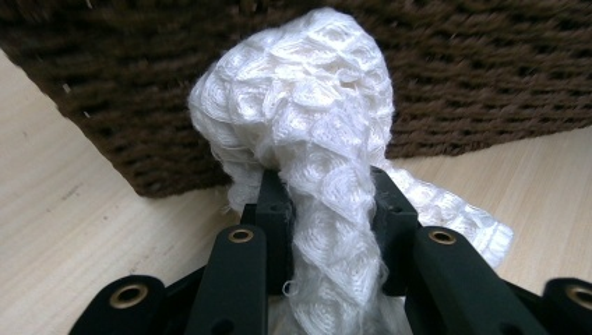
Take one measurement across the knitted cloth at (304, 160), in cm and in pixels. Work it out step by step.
Real size ≈ 7.0 cm
Opposite edges: (227, 52), (384, 271)
Size in pixels = √((384 - 227)² + (271 - 52)²) = 269 px
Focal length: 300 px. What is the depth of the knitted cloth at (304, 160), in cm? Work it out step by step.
Depth = focal length × real size / size in pixels = 300 × 7.0 / 269 = 7.8 cm
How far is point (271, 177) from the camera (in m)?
0.09
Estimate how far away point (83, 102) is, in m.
0.10
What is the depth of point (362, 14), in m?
0.09
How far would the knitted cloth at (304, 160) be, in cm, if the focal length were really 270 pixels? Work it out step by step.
Depth = focal length × real size / size in pixels = 270 × 7.0 / 269 = 7.0 cm
